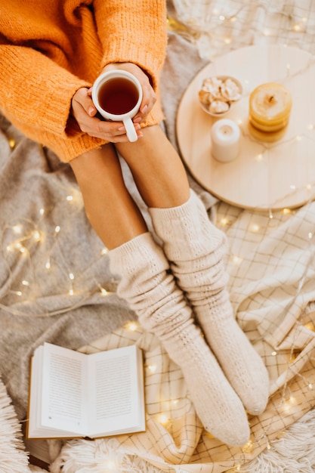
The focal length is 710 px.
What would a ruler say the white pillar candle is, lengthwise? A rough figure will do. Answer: About 0.1 meters.
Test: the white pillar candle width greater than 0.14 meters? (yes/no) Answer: No.
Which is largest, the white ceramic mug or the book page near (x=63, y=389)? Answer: The book page.
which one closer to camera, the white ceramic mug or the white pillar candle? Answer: The white ceramic mug.
